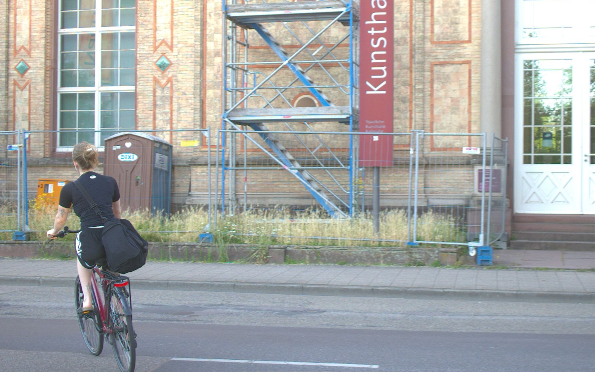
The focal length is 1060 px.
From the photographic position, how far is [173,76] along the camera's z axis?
24.1m

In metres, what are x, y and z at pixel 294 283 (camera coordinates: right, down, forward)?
(-0.01, 1.46, 15.40)

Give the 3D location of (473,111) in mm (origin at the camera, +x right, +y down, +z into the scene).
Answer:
(3614, -1429, 21629)

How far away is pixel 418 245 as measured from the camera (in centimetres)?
1766

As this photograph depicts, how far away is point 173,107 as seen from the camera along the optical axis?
79.1 feet

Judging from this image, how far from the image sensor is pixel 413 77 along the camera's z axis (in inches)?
860

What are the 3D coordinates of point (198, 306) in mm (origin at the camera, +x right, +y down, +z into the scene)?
(-1244, 1578, 13623)

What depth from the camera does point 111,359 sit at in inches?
342

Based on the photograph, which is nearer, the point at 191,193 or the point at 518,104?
the point at 518,104

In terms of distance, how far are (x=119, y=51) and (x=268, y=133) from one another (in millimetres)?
7753

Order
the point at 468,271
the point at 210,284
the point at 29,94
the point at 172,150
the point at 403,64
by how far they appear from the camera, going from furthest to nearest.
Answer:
the point at 29,94 > the point at 172,150 > the point at 403,64 > the point at 468,271 > the point at 210,284

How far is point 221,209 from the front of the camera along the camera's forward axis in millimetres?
20373

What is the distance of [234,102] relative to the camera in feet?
74.5

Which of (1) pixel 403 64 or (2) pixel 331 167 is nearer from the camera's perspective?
(1) pixel 403 64

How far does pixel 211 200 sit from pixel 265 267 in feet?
17.8

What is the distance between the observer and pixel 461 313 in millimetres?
13162

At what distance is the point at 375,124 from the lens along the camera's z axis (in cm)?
1865

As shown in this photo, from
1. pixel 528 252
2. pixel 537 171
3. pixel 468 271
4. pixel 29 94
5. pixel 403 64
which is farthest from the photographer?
pixel 29 94

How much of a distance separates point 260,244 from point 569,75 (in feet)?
25.1

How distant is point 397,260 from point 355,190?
4692 mm

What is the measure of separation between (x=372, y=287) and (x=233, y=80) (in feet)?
29.0

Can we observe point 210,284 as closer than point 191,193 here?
Yes

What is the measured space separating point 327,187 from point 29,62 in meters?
8.20
